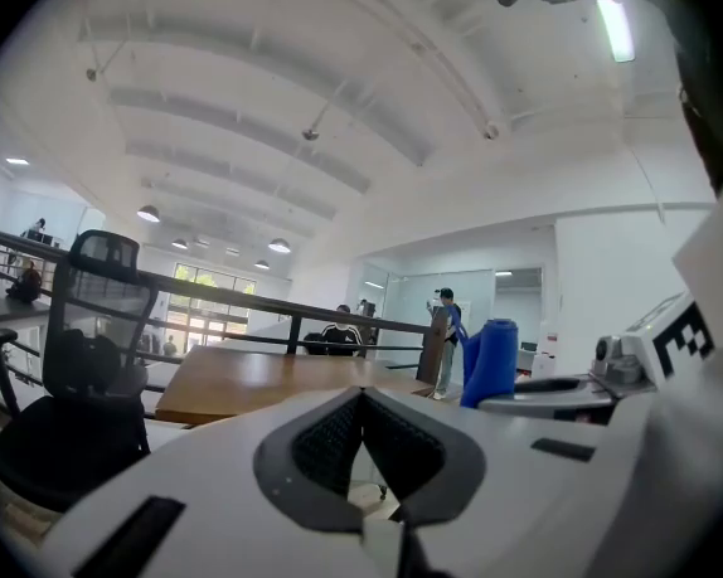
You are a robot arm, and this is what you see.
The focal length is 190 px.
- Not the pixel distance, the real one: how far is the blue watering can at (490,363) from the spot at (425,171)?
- Approximately 3.26 metres.
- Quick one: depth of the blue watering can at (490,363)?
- It's roughly 0.12 metres from the lens.
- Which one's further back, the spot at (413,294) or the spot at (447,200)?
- The spot at (413,294) is further.
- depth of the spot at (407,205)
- The camera is 2.79 metres from the spot at (407,205).
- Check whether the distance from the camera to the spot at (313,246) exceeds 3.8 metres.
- yes
